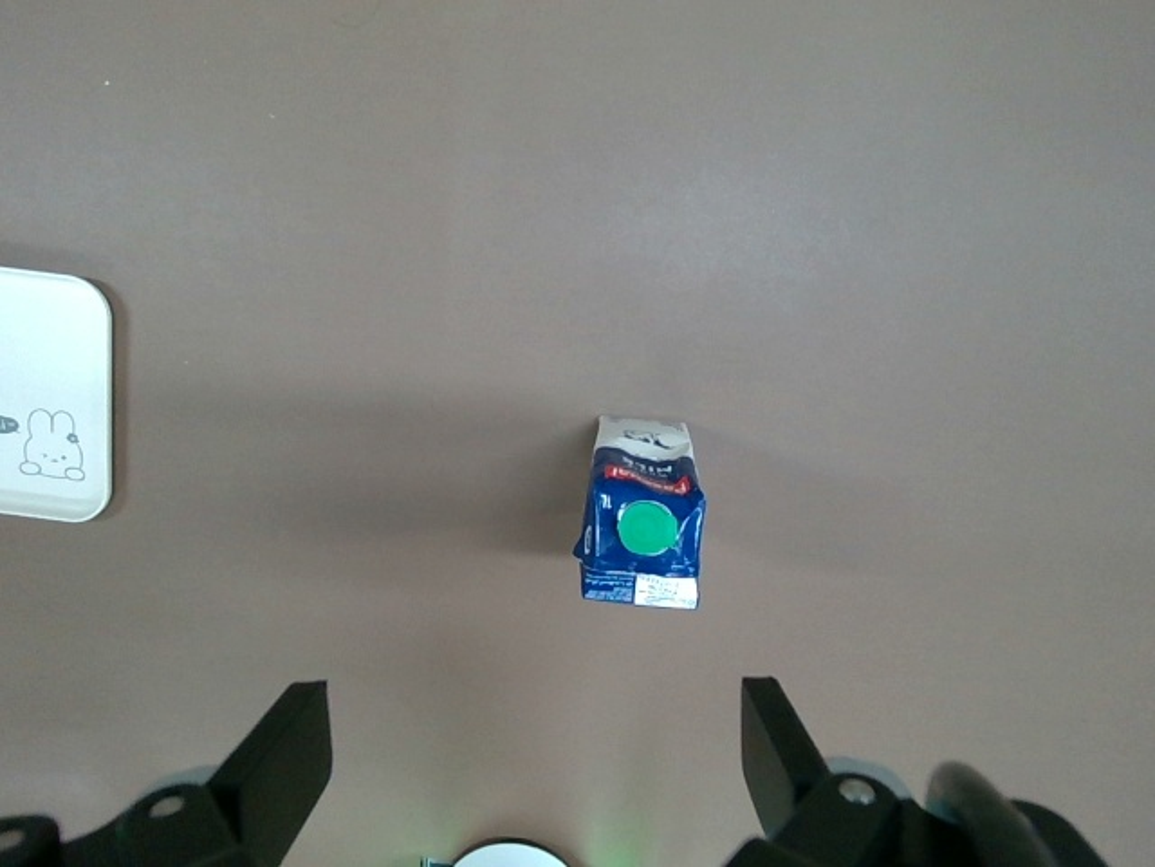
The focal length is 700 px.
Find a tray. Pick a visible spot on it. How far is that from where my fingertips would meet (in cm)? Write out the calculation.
Where the fingertips would meet: pixel (535, 690), depth ≈ 16.4 cm
Tray: pixel (44, 389), depth ≈ 61.1 cm
Forward = object depth − fingertip depth = 61.1 − 16.4 = 44.7 cm
Right of the fingertips ≈ -46.5 cm
Down from the fingertips ≈ -10.1 cm
Total distance = √(forward² + right² + down²) = √(44.7² + (-46.5)² + (-10.1)²) = 65.3 cm
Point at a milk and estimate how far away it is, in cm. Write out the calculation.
Position in the image: (643, 524)
Opposite edges: (586, 508), (702, 517)
Size in pixels = √((702 − 586)² + (517 − 508)²) = 116 px
True size ≈ 7.0 cm
Distance = focal length × true size / size in pixels = 700 × 7.0 / 116 = 42.2 cm
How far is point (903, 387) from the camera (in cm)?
58.9
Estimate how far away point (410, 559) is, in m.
0.635
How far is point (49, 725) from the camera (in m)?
0.683
